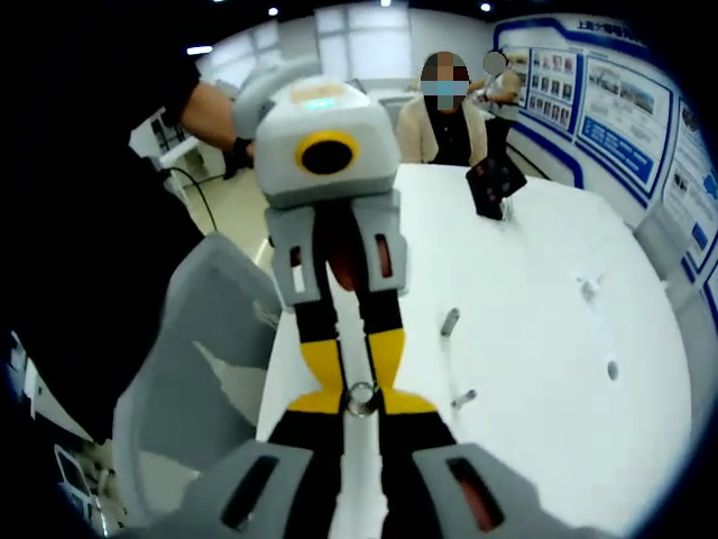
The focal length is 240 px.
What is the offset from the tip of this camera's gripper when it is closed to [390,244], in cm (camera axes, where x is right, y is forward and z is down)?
(1.2, 0.7, -8.1)

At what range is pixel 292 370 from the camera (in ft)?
0.98

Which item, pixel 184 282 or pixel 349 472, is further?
pixel 184 282

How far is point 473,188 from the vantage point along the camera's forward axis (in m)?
0.55

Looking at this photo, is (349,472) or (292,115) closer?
(292,115)

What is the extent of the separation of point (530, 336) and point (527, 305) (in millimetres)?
59

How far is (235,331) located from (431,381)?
295 millimetres

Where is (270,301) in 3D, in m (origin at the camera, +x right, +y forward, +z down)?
(-0.153, 0.369, 0.039)

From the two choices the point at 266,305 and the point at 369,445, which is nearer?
the point at 369,445

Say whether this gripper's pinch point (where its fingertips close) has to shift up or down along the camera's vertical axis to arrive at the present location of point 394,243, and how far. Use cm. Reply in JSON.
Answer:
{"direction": "up", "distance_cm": 8.2}

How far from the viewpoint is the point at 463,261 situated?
40.2cm

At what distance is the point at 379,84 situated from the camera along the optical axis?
3.09 metres

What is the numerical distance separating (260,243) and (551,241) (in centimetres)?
181.4

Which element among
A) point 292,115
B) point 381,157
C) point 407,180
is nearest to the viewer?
point 292,115

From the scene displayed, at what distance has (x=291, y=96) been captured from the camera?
7.8 cm

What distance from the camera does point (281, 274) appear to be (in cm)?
12.8

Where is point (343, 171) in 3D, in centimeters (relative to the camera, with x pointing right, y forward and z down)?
(-0.9, 10.2, -5.0)

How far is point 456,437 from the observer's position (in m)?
0.22

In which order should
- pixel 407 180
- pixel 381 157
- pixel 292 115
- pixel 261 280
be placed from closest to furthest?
pixel 292 115 → pixel 381 157 → pixel 261 280 → pixel 407 180

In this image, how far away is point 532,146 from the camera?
2.22 m

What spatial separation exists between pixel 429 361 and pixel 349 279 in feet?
0.66

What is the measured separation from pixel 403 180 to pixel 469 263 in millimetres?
330

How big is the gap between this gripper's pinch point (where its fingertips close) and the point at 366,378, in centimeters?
17.3

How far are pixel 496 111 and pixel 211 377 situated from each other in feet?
8.25

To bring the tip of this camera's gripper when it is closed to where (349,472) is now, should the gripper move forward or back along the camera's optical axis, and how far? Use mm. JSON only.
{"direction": "forward", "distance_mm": 81}

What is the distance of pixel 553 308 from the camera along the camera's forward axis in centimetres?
31.7

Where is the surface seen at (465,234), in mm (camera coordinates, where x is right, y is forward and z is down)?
(210, 448, -91)
